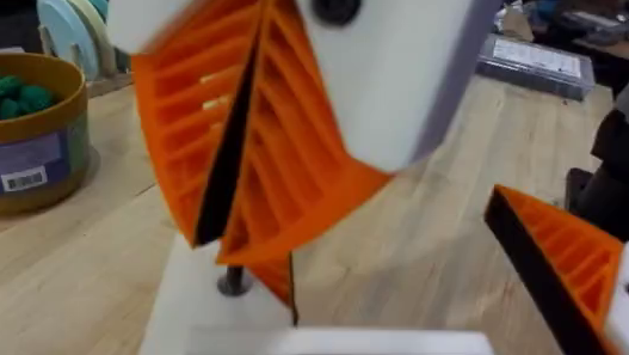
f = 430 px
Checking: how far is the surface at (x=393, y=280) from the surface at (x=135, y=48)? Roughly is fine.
Approx. 0.31 metres.
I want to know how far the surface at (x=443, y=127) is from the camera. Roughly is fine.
Approx. 0.10 metres.
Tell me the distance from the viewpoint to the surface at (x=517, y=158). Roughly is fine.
Approx. 0.58 metres.
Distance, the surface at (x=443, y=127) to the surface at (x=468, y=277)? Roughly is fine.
Approx. 0.33 metres.
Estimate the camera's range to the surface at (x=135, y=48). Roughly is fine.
Approx. 0.13 metres.
